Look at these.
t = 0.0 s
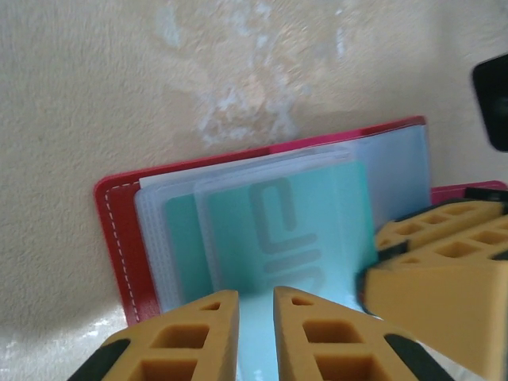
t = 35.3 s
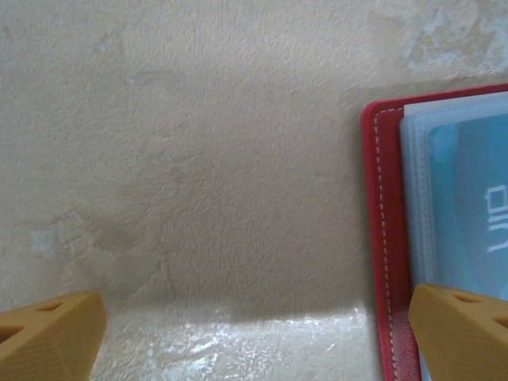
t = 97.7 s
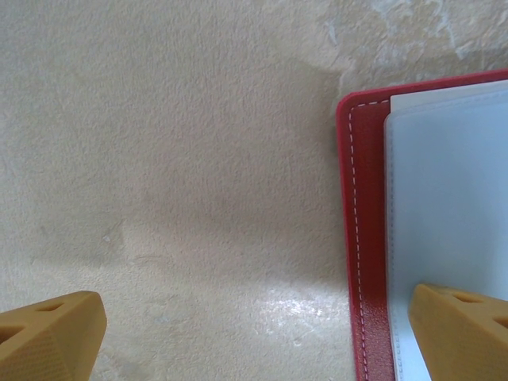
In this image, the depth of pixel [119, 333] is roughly 0.118 m.
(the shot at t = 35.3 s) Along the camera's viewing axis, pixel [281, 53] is 0.094 m out.
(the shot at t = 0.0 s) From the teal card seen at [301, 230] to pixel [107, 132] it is 0.066 m.
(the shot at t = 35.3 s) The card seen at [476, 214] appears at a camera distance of 0.095 m.
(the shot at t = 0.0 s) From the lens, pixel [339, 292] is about 0.108 m away.
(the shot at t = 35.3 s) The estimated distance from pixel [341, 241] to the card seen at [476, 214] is 0.042 m.
